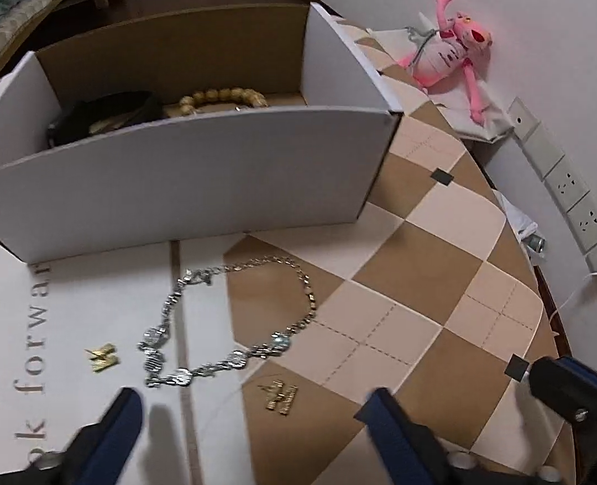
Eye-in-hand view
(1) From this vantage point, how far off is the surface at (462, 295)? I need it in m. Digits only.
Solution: 0.157
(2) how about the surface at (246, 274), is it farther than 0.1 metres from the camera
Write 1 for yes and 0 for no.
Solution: 1
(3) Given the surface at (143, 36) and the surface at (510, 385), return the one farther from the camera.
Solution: surface at (143, 36)
